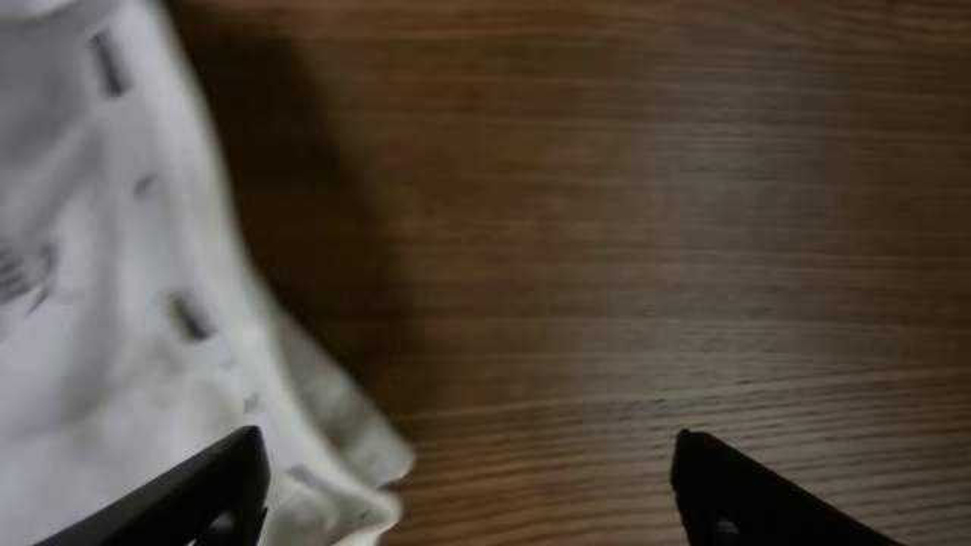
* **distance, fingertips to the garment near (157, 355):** 0.11 m
